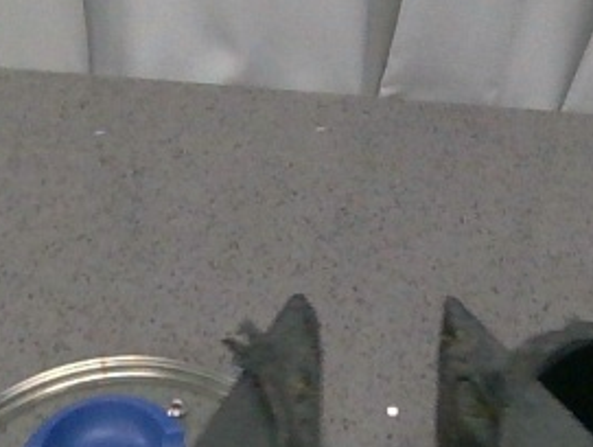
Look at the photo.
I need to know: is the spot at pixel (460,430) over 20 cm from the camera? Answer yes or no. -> no
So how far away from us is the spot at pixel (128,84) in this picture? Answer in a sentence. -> It's roughly 57.3 cm from the lens.
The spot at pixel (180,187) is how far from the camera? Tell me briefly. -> 49.8 cm.
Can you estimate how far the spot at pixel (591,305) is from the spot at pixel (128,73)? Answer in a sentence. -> They're about 33.0 cm apart.
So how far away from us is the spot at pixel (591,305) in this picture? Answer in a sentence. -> It's roughly 45.2 cm from the lens.
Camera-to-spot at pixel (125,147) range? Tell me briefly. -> 52.0 cm from the camera.
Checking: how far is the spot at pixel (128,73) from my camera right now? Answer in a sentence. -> It's roughly 58.6 cm from the lens.
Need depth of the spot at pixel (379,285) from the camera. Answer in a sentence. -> It's about 45.0 cm away.
